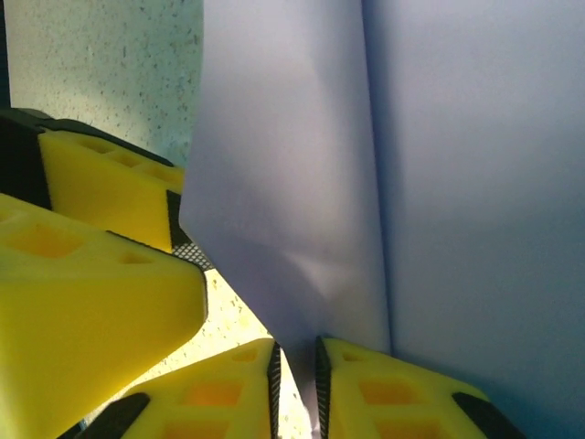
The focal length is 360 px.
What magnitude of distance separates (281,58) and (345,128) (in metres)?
0.021

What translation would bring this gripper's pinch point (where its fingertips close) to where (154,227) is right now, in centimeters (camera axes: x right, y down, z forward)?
(-4.4, -3.3, 1.5)

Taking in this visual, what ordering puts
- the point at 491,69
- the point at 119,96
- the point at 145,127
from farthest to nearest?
1. the point at 119,96
2. the point at 145,127
3. the point at 491,69

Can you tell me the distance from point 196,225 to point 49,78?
1.005 ft

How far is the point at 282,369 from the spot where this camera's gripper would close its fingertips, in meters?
0.024

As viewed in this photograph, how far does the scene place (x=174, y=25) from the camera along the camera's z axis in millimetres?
144

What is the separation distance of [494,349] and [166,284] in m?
0.063

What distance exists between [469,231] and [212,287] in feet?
0.322

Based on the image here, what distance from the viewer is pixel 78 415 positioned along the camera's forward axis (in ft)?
0.206

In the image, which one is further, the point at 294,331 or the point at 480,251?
the point at 294,331

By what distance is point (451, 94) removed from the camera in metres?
0.069

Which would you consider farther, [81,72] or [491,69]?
[81,72]

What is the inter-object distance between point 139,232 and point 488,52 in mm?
100

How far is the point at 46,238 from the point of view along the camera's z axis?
0.066 meters

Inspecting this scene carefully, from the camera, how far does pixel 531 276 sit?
0.204 ft

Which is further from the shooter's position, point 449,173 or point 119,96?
point 119,96

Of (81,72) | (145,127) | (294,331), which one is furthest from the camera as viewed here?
(81,72)

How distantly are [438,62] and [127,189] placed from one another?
3.46 inches

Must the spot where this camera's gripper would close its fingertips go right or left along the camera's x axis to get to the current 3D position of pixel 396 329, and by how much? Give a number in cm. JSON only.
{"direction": "right", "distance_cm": 2.2}

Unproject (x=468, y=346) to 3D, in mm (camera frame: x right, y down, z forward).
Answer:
(35, 25, 71)

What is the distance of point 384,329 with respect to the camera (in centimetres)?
8.3

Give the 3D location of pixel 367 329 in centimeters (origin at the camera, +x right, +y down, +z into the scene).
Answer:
(1.7, 2.5, 8.4)

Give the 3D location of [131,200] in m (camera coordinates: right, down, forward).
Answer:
(-0.048, -0.007, 0.106)

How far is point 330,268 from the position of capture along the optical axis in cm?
8.4

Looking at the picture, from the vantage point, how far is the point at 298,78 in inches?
3.11

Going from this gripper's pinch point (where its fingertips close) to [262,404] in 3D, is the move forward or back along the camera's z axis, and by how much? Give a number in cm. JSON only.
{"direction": "back", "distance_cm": 3.0}

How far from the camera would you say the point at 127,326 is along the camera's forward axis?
0.064 meters
